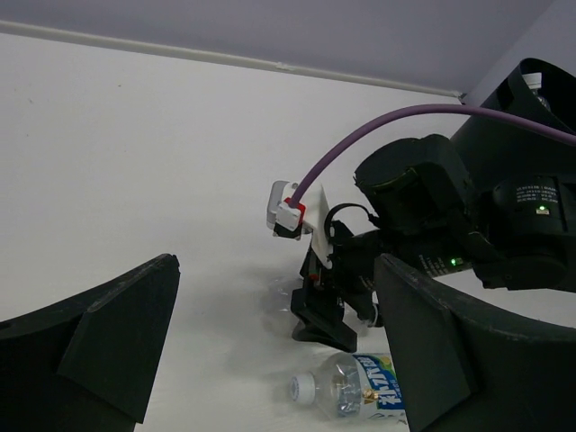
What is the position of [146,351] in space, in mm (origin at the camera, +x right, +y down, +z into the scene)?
(-48, 44, 117)

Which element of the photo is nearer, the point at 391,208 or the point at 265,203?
the point at 391,208

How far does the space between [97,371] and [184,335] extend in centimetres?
30.7

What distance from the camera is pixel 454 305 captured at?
3.44 inches

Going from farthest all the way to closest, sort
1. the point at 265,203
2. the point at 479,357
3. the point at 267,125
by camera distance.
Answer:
the point at 267,125 > the point at 265,203 > the point at 479,357

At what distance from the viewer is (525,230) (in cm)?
24.3

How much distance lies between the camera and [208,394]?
35.4 centimetres

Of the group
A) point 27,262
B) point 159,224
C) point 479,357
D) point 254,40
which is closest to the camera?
point 479,357

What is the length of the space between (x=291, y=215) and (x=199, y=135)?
31.2cm

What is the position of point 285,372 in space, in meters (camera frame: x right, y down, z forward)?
(-0.005, 0.169, 0.392)

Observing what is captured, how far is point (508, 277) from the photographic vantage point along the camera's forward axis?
254 millimetres

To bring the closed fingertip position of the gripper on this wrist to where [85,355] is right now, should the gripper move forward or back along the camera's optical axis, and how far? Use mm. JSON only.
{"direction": "back", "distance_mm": 66}

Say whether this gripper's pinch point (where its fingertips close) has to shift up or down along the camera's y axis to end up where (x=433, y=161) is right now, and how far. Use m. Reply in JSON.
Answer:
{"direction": "up", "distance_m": 0.056}

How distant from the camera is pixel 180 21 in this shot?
606 millimetres

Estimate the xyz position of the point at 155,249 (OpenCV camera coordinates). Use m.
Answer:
(-0.160, 0.034, 0.416)

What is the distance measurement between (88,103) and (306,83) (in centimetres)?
39.9

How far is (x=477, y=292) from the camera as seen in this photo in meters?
0.562

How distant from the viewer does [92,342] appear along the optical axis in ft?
0.281

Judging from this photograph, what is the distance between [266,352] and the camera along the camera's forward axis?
1.301 feet

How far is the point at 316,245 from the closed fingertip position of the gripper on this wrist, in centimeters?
16.9

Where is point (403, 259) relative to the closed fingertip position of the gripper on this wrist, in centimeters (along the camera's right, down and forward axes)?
(10.0, 1.6, 14.3)

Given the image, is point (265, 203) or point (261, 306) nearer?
point (261, 306)

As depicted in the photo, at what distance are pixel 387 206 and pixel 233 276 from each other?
235mm

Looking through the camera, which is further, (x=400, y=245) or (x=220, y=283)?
(x=220, y=283)

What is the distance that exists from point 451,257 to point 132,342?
0.791ft

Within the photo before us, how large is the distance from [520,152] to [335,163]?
271 mm

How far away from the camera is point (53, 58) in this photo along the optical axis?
1.702ft
